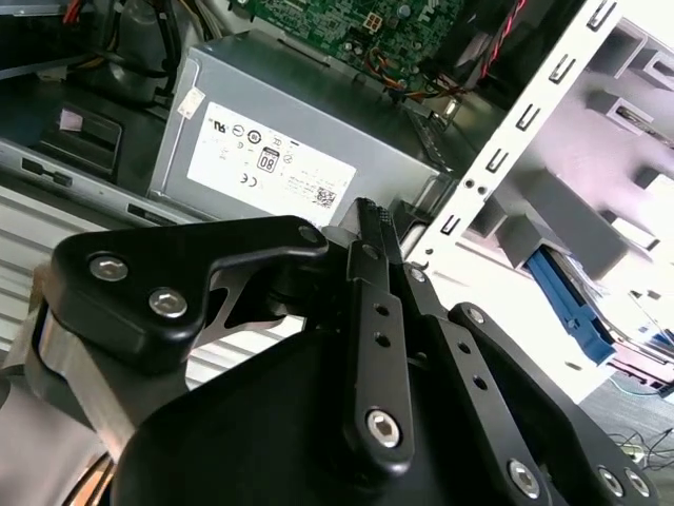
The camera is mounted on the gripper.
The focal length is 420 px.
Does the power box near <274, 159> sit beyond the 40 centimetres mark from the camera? no
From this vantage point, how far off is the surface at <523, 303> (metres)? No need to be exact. Approximately 0.45 metres.
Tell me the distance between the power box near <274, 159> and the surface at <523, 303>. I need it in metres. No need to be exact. The distance is about 0.35 metres.
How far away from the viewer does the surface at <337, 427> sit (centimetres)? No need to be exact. Roughly 6 centimetres.
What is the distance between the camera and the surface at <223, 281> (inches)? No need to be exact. It's about 4 inches away.
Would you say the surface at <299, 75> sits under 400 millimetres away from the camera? yes
